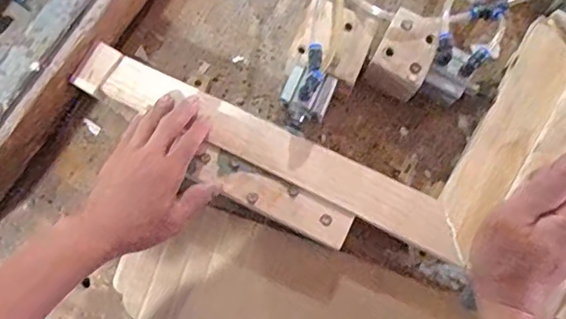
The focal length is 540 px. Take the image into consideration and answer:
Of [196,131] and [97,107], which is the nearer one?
[196,131]

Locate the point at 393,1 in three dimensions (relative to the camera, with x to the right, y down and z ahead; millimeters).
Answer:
(140, -201, 694)

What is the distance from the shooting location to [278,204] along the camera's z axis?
0.602 m

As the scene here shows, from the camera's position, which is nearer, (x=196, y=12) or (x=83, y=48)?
(x=83, y=48)

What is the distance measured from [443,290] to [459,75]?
0.807 feet

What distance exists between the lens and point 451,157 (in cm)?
66.3

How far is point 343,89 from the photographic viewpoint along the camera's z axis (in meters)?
0.652

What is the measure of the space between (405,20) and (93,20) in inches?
13.76

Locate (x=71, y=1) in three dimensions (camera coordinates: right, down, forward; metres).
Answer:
(-0.228, -0.170, 0.575)

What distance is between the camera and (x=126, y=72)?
612mm

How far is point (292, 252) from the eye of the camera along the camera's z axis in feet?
2.096

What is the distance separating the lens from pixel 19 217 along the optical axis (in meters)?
0.639

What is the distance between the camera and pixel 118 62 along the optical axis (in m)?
0.613

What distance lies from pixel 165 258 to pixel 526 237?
0.386 metres

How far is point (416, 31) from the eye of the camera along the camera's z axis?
0.618 meters

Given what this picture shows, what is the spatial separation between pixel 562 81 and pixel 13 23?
0.681 metres

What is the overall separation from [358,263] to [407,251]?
5.7 centimetres

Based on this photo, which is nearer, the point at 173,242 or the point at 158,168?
the point at 158,168

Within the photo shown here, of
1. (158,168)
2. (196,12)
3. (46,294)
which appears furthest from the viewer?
(196,12)

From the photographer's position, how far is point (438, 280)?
64.1 cm

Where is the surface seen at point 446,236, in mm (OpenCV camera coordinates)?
(179, 84, 608)

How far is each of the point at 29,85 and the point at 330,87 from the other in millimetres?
325

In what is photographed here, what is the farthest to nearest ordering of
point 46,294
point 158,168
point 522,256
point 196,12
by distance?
point 196,12
point 158,168
point 46,294
point 522,256
